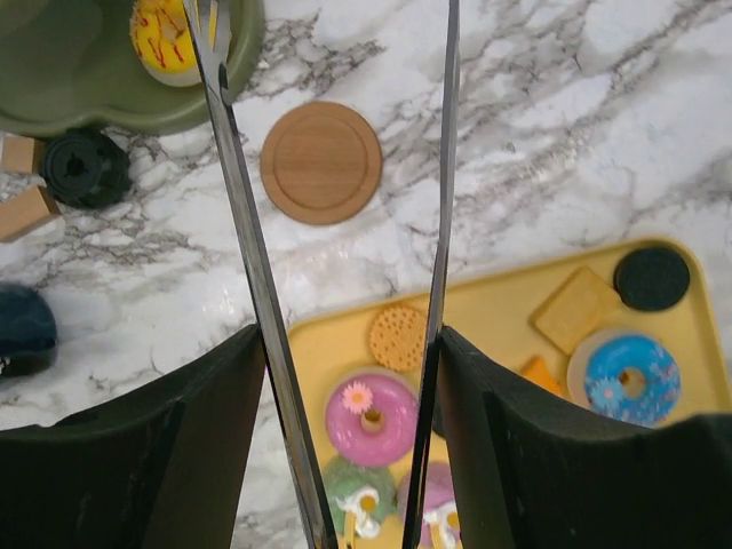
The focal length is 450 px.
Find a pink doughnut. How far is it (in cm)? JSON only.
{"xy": [378, 446], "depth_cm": 30.3}
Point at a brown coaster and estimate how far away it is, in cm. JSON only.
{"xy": [321, 151], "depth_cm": 32.7}
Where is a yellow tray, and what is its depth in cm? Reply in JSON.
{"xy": [488, 309], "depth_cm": 32.3}
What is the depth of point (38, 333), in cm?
32.9
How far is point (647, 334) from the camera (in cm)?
31.5
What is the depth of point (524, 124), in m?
0.322
